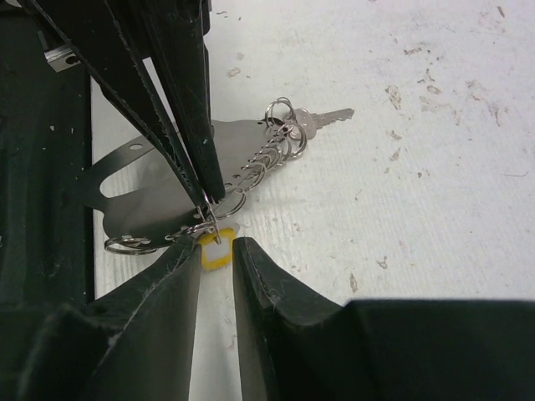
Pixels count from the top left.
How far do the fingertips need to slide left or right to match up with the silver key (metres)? 0.069 m to the right
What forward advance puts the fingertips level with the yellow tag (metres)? 0.037 m
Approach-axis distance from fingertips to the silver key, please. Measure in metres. 0.132 m
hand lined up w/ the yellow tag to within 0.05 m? no
